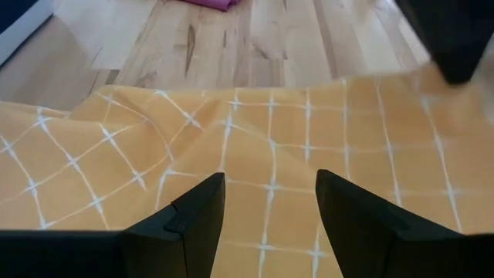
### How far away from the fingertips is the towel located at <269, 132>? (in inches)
4.2 inches

